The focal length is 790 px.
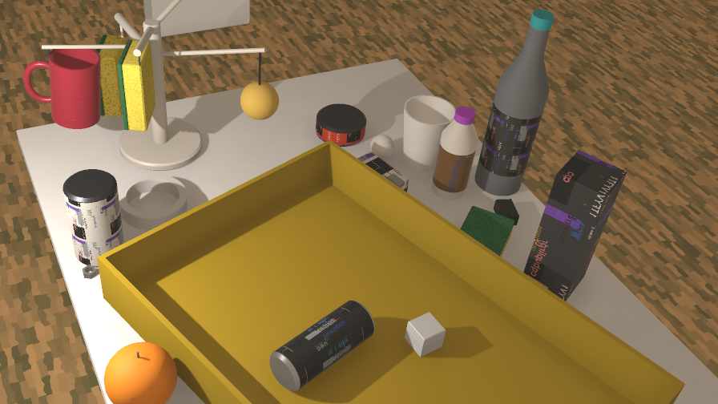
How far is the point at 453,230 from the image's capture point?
1081 mm

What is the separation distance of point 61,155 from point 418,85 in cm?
65.4

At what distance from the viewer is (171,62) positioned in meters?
2.697

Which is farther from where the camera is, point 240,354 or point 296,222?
point 296,222

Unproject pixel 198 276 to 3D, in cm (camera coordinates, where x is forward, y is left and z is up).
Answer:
(106.3, 21.7, -10.1)

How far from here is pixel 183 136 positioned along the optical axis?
1277mm

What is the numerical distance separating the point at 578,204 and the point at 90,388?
1.163 m

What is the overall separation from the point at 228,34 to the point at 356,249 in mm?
1934

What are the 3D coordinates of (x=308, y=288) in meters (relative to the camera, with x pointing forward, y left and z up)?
(1.067, 0.068, -0.117)

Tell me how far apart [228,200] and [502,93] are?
42.9 centimetres

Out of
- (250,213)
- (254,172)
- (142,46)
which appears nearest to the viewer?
(142,46)

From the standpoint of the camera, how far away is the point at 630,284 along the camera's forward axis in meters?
2.090

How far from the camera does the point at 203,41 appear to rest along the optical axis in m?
2.824

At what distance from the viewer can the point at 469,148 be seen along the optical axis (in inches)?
46.55

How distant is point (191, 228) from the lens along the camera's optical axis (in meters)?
1.066

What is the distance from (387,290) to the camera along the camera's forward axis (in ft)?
3.539

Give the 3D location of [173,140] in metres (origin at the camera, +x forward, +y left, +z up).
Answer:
(1.266, 0.299, 0.099)

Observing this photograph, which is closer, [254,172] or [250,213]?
[250,213]

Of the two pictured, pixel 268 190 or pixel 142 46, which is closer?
pixel 142 46

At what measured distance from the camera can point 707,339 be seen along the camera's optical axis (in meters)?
1.969

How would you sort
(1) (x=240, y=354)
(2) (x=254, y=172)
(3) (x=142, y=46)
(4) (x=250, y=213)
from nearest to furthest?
(1) (x=240, y=354) → (3) (x=142, y=46) → (4) (x=250, y=213) → (2) (x=254, y=172)

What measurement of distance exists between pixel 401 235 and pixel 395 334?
0.191 meters

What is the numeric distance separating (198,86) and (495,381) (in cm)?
186.5
